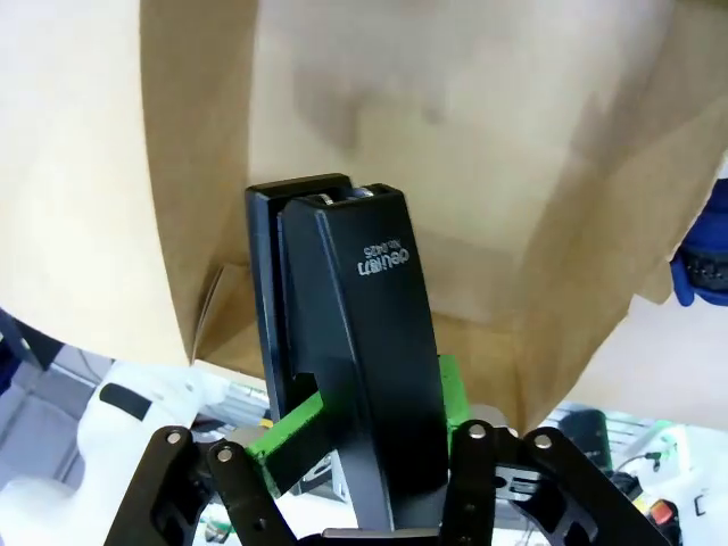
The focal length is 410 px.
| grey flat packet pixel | not visible |
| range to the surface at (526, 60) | 155 millimetres |
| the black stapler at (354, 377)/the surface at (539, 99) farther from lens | the surface at (539, 99) |
